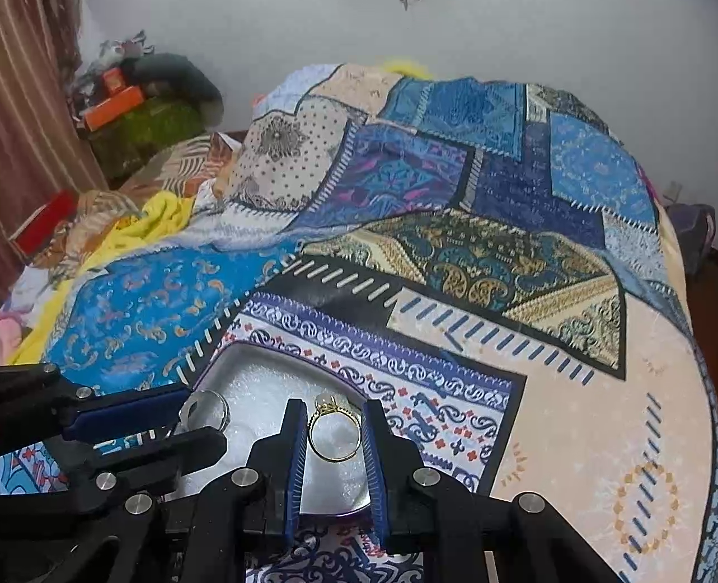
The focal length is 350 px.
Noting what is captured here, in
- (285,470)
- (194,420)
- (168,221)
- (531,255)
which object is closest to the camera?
(285,470)

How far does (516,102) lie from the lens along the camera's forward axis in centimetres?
52.6

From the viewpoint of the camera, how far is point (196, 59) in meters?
1.288

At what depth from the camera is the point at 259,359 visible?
16.0cm

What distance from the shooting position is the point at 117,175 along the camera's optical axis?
1.382 meters

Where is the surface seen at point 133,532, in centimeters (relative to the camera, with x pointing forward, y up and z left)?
(4.6, -4.8, 4.5)

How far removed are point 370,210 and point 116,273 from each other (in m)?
0.265

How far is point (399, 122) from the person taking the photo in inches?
21.59

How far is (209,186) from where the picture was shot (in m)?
0.674

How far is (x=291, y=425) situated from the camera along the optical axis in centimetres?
9.7

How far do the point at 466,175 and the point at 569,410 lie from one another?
1.271ft

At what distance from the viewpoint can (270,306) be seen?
20.2 cm

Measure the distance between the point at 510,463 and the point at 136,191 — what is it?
3.745 feet

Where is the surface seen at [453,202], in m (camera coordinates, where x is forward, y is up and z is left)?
(0.363, 0.098, -0.104)

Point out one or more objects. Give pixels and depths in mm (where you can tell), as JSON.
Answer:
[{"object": "gold ring", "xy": [313, 439]}, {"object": "box", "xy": [228, 362], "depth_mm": 155}]

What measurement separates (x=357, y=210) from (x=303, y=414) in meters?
0.301

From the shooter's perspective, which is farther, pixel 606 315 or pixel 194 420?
pixel 606 315
